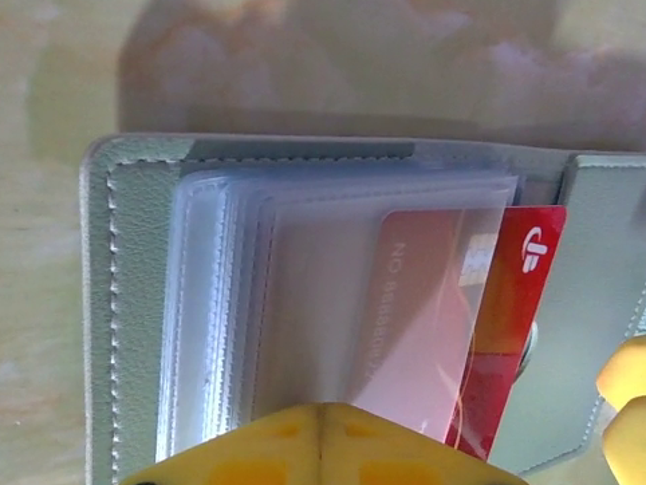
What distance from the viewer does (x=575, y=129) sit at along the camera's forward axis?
5.02 inches

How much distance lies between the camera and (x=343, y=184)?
8.2 centimetres

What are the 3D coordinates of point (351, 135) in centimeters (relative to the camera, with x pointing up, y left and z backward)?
(1.9, -0.5, -9.4)

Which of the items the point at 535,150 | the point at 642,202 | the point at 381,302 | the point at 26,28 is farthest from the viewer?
the point at 642,202

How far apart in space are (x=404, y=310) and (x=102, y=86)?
0.062 m

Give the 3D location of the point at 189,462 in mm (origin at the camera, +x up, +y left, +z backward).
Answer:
(-29, 18, -70)

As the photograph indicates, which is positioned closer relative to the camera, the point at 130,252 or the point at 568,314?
the point at 130,252

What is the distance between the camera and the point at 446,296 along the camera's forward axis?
0.103 metres

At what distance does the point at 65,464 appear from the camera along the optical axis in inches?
3.47

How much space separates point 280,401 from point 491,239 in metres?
0.051

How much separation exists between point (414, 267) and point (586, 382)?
107 millimetres

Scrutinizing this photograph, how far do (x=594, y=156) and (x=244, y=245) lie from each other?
93 millimetres

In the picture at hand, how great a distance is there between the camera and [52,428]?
3.33 inches

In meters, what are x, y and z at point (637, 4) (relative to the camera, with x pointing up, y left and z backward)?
(0.056, -0.074, -0.122)

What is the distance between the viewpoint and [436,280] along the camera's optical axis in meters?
0.099

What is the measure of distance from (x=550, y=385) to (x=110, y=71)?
0.146 meters

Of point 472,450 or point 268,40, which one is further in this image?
point 472,450

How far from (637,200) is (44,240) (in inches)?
5.63

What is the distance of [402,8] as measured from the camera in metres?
0.090

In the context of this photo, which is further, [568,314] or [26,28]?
[568,314]

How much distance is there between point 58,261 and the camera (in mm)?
75

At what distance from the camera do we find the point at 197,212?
2.97 inches

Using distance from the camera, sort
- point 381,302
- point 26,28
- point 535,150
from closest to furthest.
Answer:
1. point 26,28
2. point 381,302
3. point 535,150
